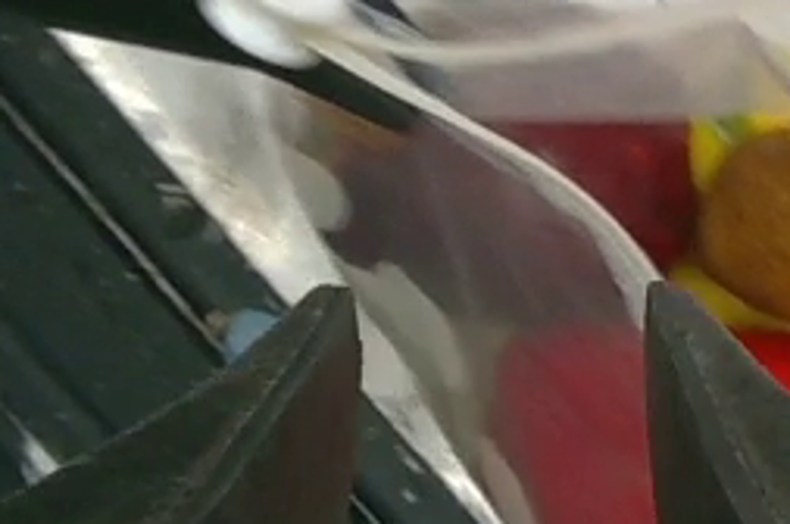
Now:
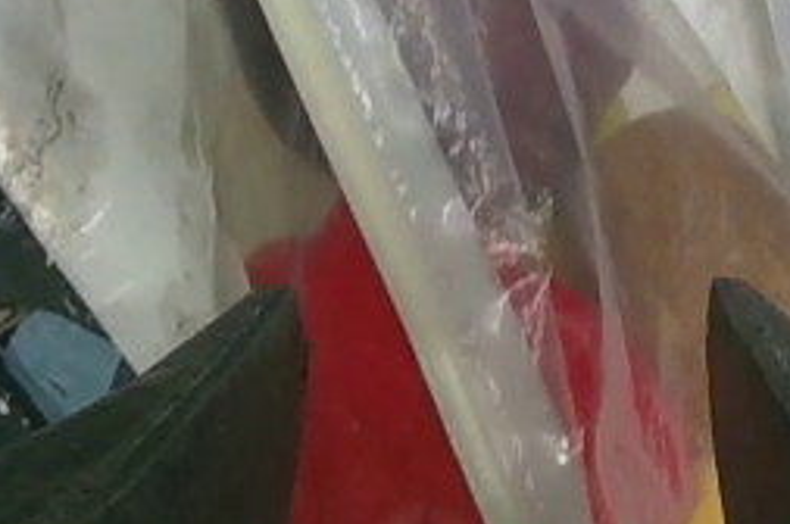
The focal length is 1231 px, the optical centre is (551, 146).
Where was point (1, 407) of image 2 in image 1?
hidden
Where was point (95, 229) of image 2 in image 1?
[284, 234]
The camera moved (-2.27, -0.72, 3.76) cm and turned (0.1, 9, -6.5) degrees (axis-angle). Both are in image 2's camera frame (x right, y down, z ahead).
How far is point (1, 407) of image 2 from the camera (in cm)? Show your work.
In image 1: hidden, so can't triangulate
Depth by eye: about 34.6 cm
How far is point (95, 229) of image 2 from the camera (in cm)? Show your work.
In image 1: (284, 234)
Lens distortion: small
With the camera's turn undone = (284, 234) rotated by (-0.1, -9, 6.5) degrees = (64, 197)
Parallax in y = 197 - 229 = -32 px
Pixels from centre = 197 - 146 = 51 px
Depth = (focal length * move down - pixels from centre * move ahead) / parallax = (1231 * (-0.72) - 51 * 3.76) / (-32) = (-886.32 - 191.76) / (-32) = -1078.08 / (-32) = 33.7 cm
